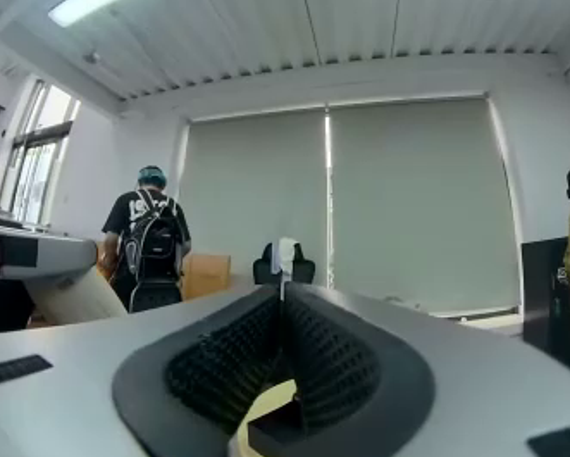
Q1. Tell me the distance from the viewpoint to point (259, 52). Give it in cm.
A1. 234.0

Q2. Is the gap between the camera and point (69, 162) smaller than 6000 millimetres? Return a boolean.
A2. true

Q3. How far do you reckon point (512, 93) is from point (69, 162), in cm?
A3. 647.9

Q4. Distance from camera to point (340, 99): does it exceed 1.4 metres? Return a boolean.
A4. true

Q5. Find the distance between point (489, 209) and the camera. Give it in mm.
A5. 2409

